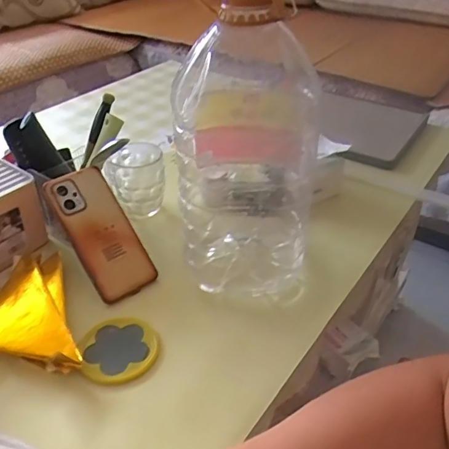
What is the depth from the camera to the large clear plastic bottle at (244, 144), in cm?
52.1
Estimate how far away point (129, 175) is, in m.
0.64
